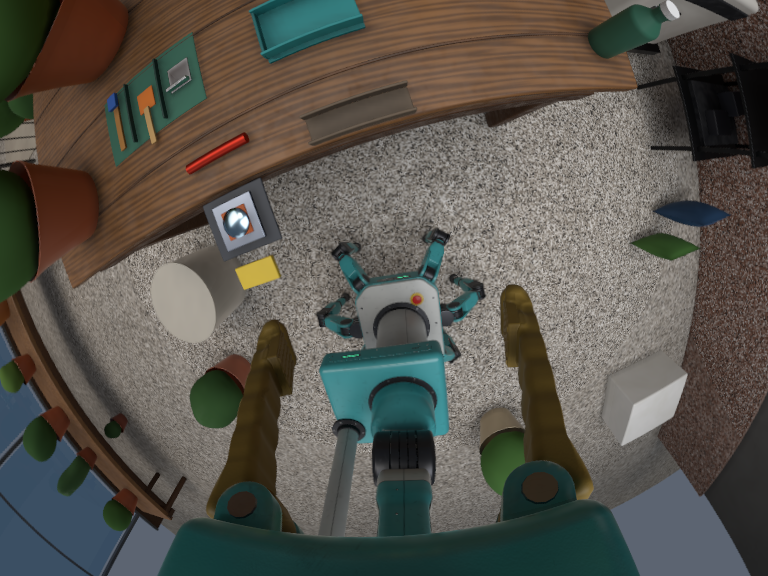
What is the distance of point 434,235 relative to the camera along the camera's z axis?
1117mm

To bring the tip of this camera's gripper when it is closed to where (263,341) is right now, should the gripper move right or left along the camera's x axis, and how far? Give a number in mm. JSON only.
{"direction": "left", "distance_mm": 73}

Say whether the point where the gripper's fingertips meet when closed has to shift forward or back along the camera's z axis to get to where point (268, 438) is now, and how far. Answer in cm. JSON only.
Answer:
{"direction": "back", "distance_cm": 7.2}

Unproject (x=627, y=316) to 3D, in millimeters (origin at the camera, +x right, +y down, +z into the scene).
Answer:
(1557, 182, 1498)

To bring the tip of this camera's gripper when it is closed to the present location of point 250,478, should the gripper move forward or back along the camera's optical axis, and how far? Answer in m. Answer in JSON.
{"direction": "back", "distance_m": 0.101}

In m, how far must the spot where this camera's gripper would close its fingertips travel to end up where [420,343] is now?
0.543

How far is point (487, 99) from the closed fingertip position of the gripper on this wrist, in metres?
0.463

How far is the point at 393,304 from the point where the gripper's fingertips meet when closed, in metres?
0.884

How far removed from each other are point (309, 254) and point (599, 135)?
1626 millimetres

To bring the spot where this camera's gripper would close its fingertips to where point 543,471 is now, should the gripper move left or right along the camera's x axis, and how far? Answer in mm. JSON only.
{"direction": "right", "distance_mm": 34}

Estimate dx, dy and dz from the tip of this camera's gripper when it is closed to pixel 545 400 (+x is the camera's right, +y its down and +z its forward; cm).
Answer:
(4.7, 1.3, -9.2)

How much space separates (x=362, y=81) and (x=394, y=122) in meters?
0.092

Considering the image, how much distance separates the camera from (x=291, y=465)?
2.049 m

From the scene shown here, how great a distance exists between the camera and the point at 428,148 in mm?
1245

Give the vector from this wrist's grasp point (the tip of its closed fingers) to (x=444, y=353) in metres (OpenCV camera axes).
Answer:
(0.230, 0.232, 0.971)

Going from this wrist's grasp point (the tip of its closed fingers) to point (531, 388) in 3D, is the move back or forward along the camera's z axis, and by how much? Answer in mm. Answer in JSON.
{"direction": "back", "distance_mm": 83}

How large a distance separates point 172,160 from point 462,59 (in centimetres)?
58.4

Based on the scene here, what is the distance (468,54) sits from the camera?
39.9 centimetres

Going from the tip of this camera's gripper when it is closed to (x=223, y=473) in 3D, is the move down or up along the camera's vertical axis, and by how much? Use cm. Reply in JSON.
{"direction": "down", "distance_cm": 3.6}

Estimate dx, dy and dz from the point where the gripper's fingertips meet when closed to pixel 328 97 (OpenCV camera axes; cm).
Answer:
(-9.9, -34.5, 26.3)
